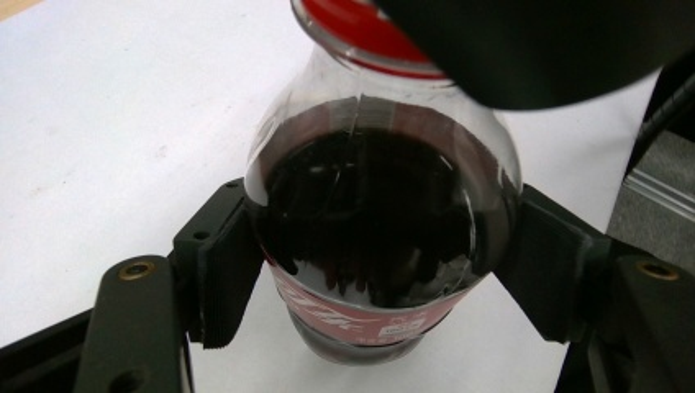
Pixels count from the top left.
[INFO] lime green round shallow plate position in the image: Lime green round shallow plate not visible
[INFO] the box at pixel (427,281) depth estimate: Not in the image
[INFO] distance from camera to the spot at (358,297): 3.0 inches
